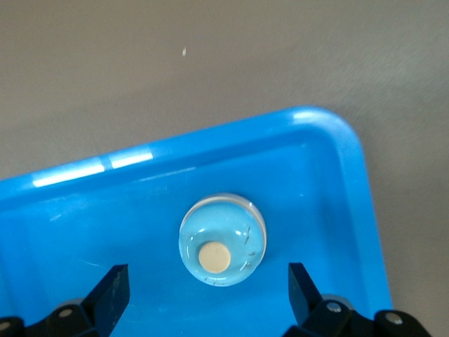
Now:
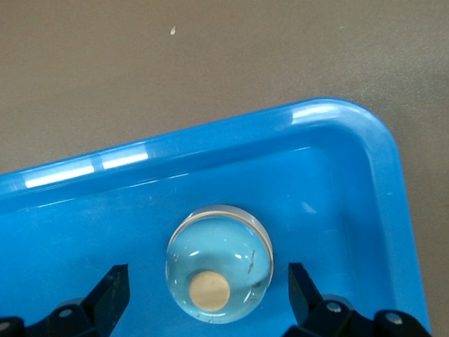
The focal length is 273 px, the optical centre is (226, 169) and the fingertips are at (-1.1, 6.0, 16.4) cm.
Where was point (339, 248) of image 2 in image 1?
[320, 228]
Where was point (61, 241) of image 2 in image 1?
[78, 228]
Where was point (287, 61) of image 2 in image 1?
[277, 75]
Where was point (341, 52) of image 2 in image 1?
[320, 68]
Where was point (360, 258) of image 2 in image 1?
[336, 236]
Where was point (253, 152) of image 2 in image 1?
[250, 149]
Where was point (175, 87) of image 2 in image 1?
[186, 97]
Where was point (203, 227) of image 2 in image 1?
[209, 210]
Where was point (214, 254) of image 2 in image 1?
[218, 230]
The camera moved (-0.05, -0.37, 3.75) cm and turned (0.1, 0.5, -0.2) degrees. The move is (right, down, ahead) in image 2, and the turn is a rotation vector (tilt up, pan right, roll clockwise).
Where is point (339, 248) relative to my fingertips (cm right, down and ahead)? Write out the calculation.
Same point in image 1: (320, 228)
Lens distortion: small
Corrected for the turn = (320, 228) rotated by (-0.1, -0.5, 0.2) degrees = (317, 229)
Shift in x = 317 - 339 = -22 px
Pixels from centre = 317 - 226 = 91 px
Depth = (focal length * move right - pixels from centre * move ahead) / shift = (273 * (-0.05) - 91 * 3.75) / (-22) = (-13.65 - 341.25) / (-22) = -354.9 / (-22) = 16.1 cm
Right of the camera = (x - centre x) * depth / focal length = (339 - 226) * 16.1 / 273 = 6.7 cm
Down from the camera = (y - centre y) * depth / focal length = (248 - 169) * 16.1 / 273 = 4.7 cm
Offset = (right, down, depth) - fingertips = (6.7, 4.7, 16.1) - (-1.1, 6.0, 16.4) = (7.8, -1.3, -0.3) cm
Between the fingers? no
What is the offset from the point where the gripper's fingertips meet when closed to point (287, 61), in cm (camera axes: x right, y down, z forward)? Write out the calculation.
Same point in image 1: (277, 75)
Lens distortion: small
Corrected for the turn = (277, 75) rotated by (-0.1, -0.5, 0.2) degrees = (275, 76)
Shift in y = 76 - 61 = 15 px
Pixels from centre = 76 - 169 = -93 px
Depth = (focal length * move down - pixels from centre * move ahead) / shift = (273 * (-0.37) - (-93) * 3.75) / 15 = (-101.01 - (-348.75)) / 15 = 247.74 / 15 = 16.5 cm
Right of the camera = (x - centre x) * depth / focal length = (287 - 226) * 16.5 / 273 = 3.7 cm
Down from the camera = (y - centre y) * depth / focal length = (61 - 169) * 16.5 / 273 = -6.5 cm
Offset = (right, down, depth) - fingertips = (3.7, -6.5, 16.5) - (-1.1, 6.0, 16.4) = (4.8, -12.5, 0.1) cm
Between the fingers? no
